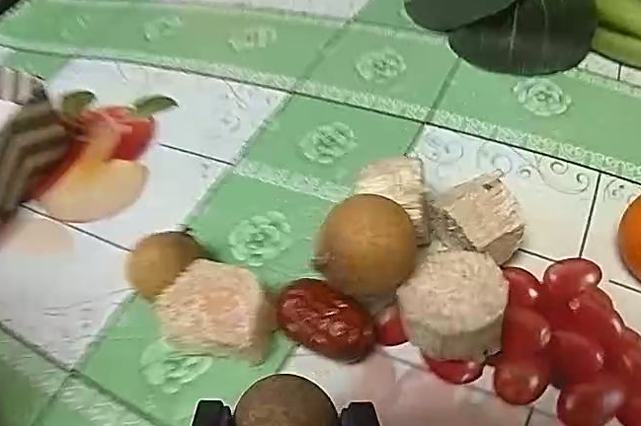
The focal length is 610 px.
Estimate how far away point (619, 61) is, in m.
0.229
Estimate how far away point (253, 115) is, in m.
0.241
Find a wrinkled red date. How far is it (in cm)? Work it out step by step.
Location: (316, 317)
Opposite edges: (278, 294), (372, 344)
Size in the image = sqrt((372 - 278)^2 + (344 - 294)^2) = 106 px
True size: about 2.9 cm
Distance from the camera = focal length * true size / size in the image = 610 * 2.9 / 106 = 16.7 cm
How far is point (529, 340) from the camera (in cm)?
15.9
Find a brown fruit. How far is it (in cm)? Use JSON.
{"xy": [283, 419], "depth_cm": 11.4}
